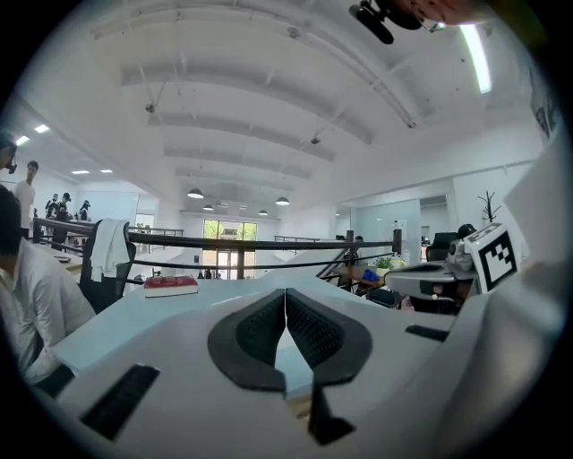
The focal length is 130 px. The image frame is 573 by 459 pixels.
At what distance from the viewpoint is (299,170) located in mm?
5440

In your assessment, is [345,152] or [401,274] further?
[345,152]

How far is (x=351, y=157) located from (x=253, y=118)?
3.225 metres

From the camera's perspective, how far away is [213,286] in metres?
0.731

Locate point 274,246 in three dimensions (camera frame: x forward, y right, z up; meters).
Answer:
(1.224, -0.106, -0.202)

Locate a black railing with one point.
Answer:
(269, 241)

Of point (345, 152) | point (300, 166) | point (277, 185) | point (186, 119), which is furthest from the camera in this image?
point (277, 185)

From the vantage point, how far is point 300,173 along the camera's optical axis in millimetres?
5515

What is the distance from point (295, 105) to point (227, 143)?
2.604 meters

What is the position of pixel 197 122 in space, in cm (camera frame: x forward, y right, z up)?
(259.0, -228.1, 265.2)

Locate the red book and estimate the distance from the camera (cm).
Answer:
(171, 286), 53.1 cm

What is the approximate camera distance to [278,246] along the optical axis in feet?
4.078

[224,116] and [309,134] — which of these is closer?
[224,116]

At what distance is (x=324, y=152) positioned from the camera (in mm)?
4172

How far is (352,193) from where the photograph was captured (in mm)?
3967

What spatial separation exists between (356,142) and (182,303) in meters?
4.773

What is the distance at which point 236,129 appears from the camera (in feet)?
9.980

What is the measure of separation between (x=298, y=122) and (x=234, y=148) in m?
2.283

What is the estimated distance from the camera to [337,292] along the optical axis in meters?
0.748
